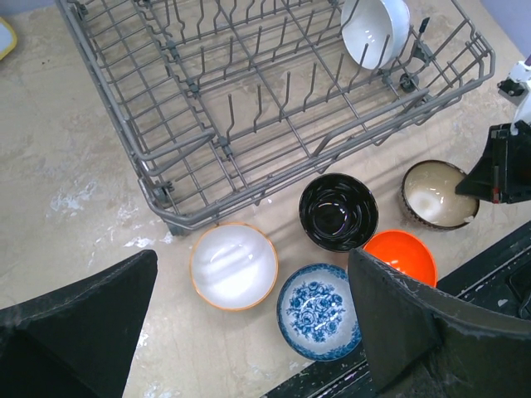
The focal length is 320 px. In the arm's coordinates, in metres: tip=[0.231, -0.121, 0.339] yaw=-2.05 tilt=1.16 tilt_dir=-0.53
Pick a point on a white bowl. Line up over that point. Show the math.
White bowl: pixel (233, 260)
Spot straight below the gripper: (234, 292)
Gap right in the picture ≈ -0.003 m
Gap up in the picture ≈ 0.042 m
Picture right, in the arm's axes = (cos(yaw), sin(yaw)) = (cos(-2.05), sin(-2.05)) = (-0.461, -0.887)
Picture up, in the arm's axes = (-sin(yaw), cos(yaw)) = (0.887, -0.461)
Move = gap right · picture right + gap up · picture up = -0.003 · (-0.461, -0.887) + 0.042 · (0.887, -0.461) = (0.039, -0.017) m
Goal = tip + move = (0.231, -0.121) + (0.039, -0.017) = (0.270, -0.138) m
Distance to move = √(0.039² + (-0.017)²) = 0.043 m
Lined up before the move (within 0.02 m)? 0.043 ≥ 0.02, so no
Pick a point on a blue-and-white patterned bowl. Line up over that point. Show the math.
Blue-and-white patterned bowl: pixel (316, 313)
Spot straight below the gripper: (234, 292)
Gap right in the picture ≈ 0.115 m
Gap up in the picture ≈ -0.027 m
Picture right, in the arm's axes = (cos(yaw), sin(yaw)) = (cos(-2.05), sin(-2.05)) = (-0.461, -0.887)
Picture up, in the arm's axes = (-sin(yaw), cos(yaw)) = (0.887, -0.461)
Move = gap right · picture right + gap up · picture up = 0.115 · (-0.461, -0.887) + (-0.027) · (0.887, -0.461) = (-0.077, -0.090) m
Goal = tip + move = (0.231, -0.121) + (-0.077, -0.090) = (0.154, -0.211) m
Distance to move = √((-0.077)² + (-0.090)²) = 0.118 m
Lined up before the move (within 0.02 m)? 0.118 ≥ 0.02, so no
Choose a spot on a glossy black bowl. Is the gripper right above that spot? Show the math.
Glossy black bowl: pixel (338, 209)
Spot straight below the gripper: (234, 292)
Gap right in the picture ≈ 0.151 m
Gap up in the picture ≈ 0.121 m
Picture right, in the arm's axes = (cos(yaw), sin(yaw)) = (cos(-2.05), sin(-2.05)) = (-0.461, -0.887)
Picture up, in the arm's axes = (-sin(yaw), cos(yaw)) = (0.887, -0.461)
Move = gap right · picture right + gap up · picture up = 0.151 · (-0.461, -0.887) + 0.121 · (0.887, -0.461) = (0.038, -0.190) m
Goal = tip + move = (0.231, -0.121) + (0.038, -0.190) = (0.269, -0.311) m
Distance to move = √(0.038² + (-0.190)²) = 0.194 m
Lined up (within 0.02 m)? 0.194 ≥ 0.02, so no
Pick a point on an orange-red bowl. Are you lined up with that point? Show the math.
Orange-red bowl: pixel (397, 248)
Spot straight below the gripper: (234, 292)
Gap right in the picture ≈ 0.231 m
Gap up in the picture ≈ 0.061 m
Picture right, in the arm's axes = (cos(yaw), sin(yaw)) = (cos(-2.05), sin(-2.05)) = (-0.461, -0.887)
Picture up, in the arm's axes = (-sin(yaw), cos(yaw)) = (0.887, -0.461)
Move = gap right · picture right + gap up · picture up = 0.231 · (-0.461, -0.887) + 0.061 · (0.887, -0.461) = (-0.052, -0.233) m
Goal = tip + move = (0.231, -0.121) + (-0.052, -0.233) = (0.179, -0.354) m
Distance to move = √((-0.052)² + (-0.233)²) = 0.239 m
Lined up (within 0.02 m)? 0.239 ≥ 0.02, so no
